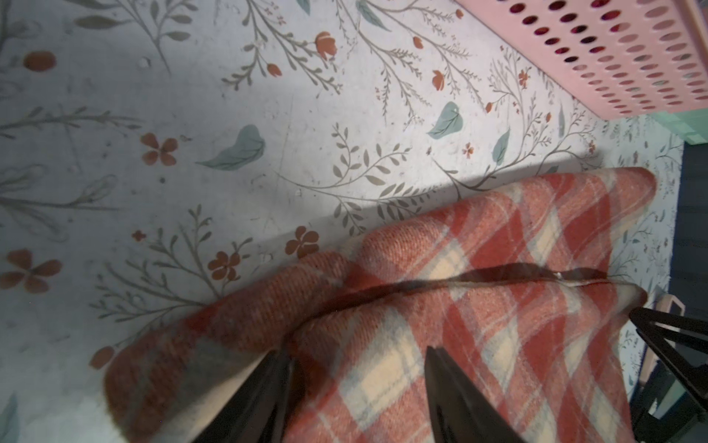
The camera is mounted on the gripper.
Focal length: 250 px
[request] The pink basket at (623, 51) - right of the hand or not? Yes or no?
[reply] Yes.
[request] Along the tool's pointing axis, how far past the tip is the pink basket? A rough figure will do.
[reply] 14 centimetres more.
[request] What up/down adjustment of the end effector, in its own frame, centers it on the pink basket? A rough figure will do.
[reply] Nudge it 11 centimetres up.
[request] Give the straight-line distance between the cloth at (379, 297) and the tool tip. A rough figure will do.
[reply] 4 centimetres away.
